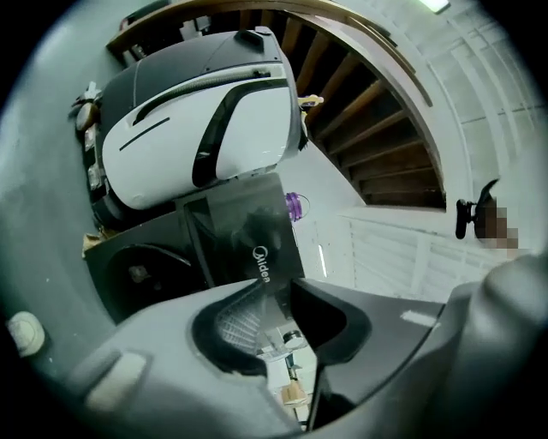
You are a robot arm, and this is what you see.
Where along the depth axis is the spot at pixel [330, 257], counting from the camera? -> Approximately 3.87 meters.
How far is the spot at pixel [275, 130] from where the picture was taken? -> Approximately 0.43 meters.
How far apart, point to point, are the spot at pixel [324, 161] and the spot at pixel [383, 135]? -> Approximately 0.87 meters.
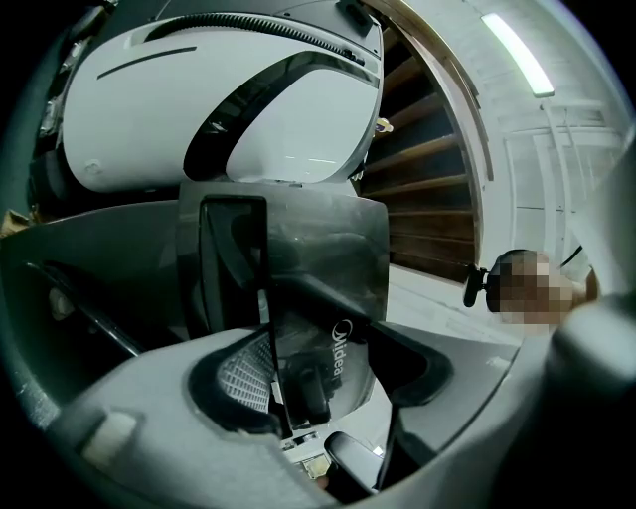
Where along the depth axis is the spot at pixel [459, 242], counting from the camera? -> Approximately 1.11 meters.
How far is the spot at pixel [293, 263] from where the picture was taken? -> Approximately 0.09 meters.
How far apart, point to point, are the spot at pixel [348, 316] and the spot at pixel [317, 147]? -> Approximately 0.38 meters.
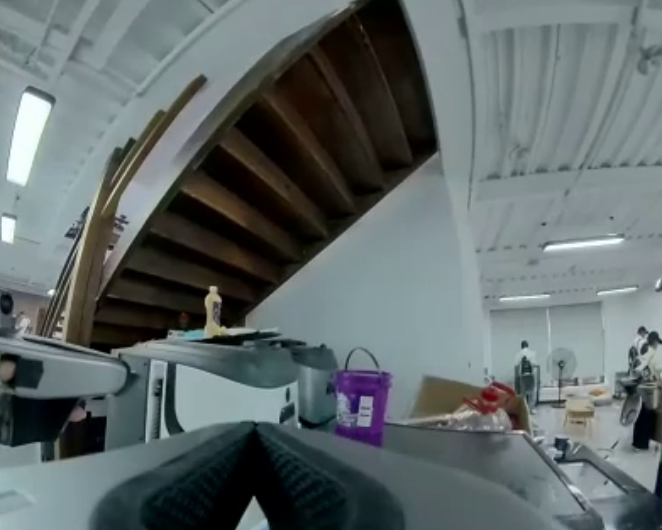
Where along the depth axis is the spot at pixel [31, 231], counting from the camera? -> Approximately 2.14 meters.
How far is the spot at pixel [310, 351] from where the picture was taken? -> Approximately 1.40 meters.
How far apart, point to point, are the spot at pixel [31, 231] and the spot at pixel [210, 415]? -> Approximately 4.35 meters.
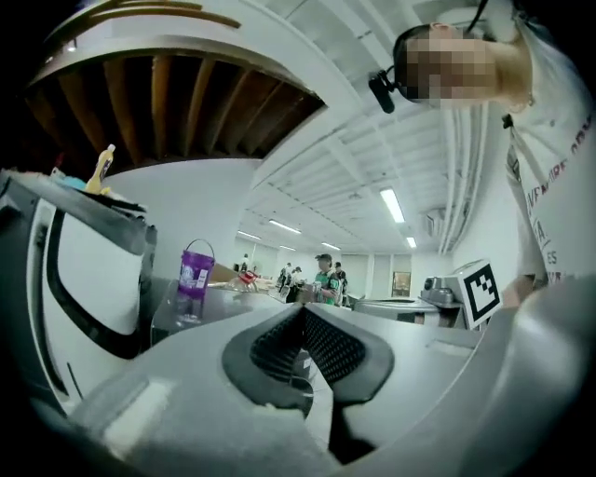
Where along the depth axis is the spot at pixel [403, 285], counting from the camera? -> Approximately 3.68 meters.
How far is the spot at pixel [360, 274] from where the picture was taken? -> Approximately 4.36 meters.
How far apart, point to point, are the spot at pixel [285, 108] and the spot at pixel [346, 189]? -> Approximately 1.72 meters.
